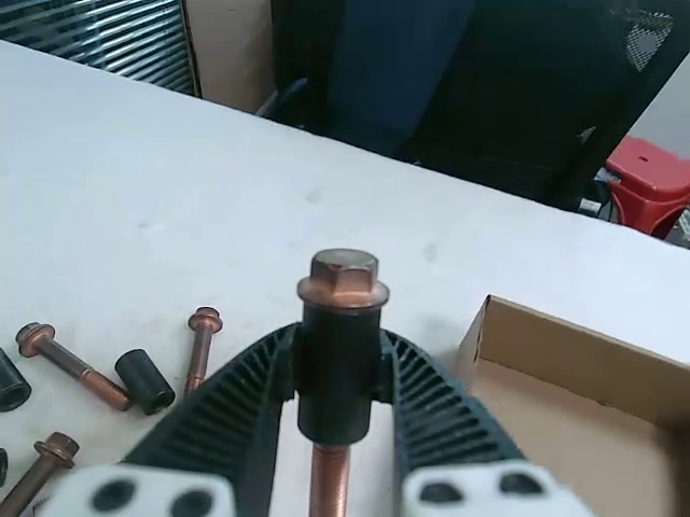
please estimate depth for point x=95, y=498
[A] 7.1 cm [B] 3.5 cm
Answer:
A
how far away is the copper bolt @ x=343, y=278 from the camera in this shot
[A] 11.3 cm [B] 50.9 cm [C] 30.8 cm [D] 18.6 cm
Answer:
A
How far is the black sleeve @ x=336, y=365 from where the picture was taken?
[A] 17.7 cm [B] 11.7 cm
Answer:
B
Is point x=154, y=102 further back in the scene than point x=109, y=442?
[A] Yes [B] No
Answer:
A
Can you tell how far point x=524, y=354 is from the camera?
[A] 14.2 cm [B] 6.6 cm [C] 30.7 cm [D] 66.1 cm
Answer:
C
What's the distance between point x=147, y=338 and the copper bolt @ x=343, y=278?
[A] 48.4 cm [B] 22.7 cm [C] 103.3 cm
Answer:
B
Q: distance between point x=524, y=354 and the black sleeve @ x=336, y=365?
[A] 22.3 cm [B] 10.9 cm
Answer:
A
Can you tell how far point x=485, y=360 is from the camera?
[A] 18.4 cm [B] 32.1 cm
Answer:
B
